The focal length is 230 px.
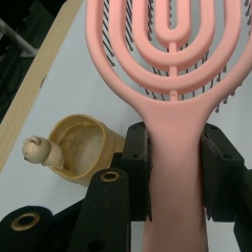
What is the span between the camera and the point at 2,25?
1.65 metres

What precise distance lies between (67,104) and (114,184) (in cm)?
33.6

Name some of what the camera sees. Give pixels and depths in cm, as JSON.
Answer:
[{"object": "brush handle", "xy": [173, 162], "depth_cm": 8.4}]

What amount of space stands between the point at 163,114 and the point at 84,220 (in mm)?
48

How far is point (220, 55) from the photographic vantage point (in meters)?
0.08

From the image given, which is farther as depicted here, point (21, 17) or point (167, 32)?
point (21, 17)

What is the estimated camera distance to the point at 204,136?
0.09 meters

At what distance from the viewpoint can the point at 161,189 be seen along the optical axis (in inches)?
3.37

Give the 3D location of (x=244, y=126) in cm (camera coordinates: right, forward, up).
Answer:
(13.2, 24.1, -0.1)

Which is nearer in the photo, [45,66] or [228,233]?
[228,233]

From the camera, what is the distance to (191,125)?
0.280ft

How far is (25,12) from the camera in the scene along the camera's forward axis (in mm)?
2045

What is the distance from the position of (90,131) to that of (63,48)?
0.26 metres

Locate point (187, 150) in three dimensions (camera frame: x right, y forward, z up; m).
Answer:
(0.023, 0.084, -0.009)

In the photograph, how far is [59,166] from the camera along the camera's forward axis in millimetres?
239

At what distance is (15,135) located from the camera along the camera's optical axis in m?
0.45

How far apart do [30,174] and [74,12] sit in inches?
14.97

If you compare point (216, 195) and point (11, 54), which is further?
point (11, 54)
